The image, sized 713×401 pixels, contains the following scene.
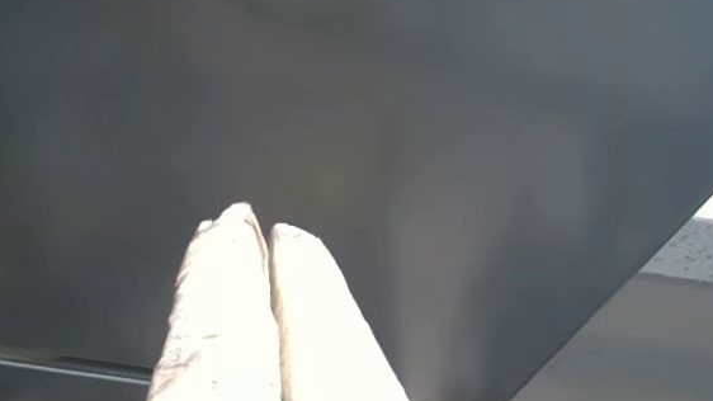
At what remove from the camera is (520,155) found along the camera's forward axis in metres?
0.180

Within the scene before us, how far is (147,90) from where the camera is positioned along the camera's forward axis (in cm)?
16.7

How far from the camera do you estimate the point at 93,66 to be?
0.531ft

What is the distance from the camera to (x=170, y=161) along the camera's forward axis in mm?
186

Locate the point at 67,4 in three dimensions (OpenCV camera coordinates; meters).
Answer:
(-0.053, -0.037, 0.150)

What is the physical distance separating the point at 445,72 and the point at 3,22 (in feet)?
0.276

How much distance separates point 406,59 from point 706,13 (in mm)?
47

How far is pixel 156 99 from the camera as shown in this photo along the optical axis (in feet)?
0.552

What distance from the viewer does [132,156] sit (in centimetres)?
18.4

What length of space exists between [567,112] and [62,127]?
0.103m

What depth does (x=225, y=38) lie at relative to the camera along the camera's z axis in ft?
0.508

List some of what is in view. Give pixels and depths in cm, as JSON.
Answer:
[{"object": "grey cabinet panel", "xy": [5, 74], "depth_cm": 16.4}]

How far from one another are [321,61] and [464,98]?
28 millimetres

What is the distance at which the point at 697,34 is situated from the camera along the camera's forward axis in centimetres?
15.4

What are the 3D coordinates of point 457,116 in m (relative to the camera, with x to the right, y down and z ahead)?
(0.018, -0.016, 0.170)
